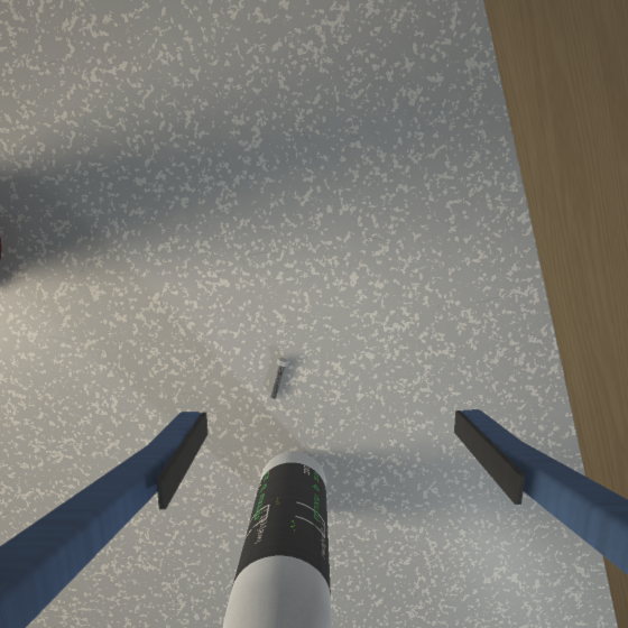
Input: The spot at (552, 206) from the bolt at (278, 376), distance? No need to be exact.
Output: 1124 mm
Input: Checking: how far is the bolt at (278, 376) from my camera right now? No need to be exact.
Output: 253 mm
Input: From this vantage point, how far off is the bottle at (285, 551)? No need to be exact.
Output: 176 mm
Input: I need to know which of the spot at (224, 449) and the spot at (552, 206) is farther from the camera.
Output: The spot at (552, 206)
